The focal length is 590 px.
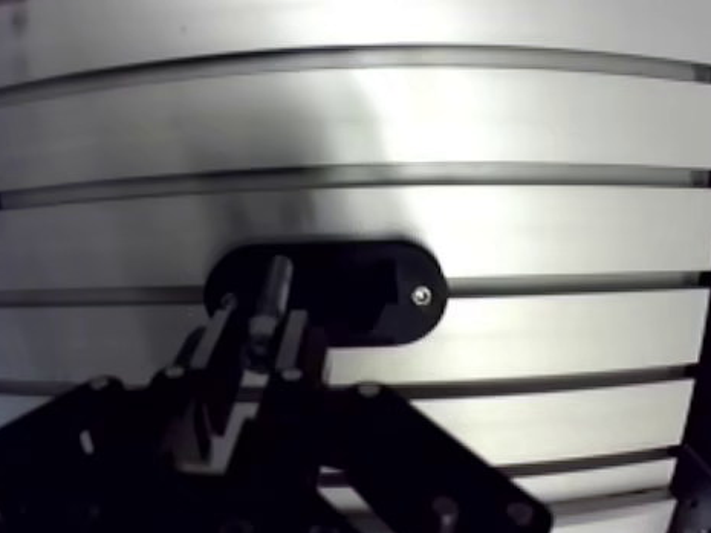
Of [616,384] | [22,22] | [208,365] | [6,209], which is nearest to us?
[208,365]

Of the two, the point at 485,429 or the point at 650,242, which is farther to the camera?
the point at 485,429

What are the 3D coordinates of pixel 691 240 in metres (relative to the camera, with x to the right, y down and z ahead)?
(0.161, -0.013, 0.247)

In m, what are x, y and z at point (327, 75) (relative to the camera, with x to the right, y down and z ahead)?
(-0.011, -0.078, 0.231)

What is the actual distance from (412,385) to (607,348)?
0.318 feet

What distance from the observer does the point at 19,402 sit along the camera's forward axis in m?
0.275

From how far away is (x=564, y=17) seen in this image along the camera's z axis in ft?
0.729

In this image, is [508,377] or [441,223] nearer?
[441,223]

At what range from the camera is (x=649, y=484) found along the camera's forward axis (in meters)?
0.284

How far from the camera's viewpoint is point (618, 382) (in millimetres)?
271

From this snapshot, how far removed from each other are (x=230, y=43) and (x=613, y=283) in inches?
8.04

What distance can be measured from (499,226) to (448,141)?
1.70 inches

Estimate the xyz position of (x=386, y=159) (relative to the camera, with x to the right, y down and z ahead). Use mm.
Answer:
(13, -44, 240)

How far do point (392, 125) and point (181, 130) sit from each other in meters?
0.089

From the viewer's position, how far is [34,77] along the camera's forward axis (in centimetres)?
23.0

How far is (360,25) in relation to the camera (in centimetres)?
22.5

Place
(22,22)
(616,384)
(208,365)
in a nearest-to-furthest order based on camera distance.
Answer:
(208,365) < (22,22) < (616,384)

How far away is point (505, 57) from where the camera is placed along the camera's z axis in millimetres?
235

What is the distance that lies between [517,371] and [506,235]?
0.216 feet

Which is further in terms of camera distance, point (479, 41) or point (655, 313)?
point (655, 313)

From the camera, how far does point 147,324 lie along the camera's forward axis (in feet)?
0.860

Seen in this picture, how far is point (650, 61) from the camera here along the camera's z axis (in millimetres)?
233

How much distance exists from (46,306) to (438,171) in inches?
7.79
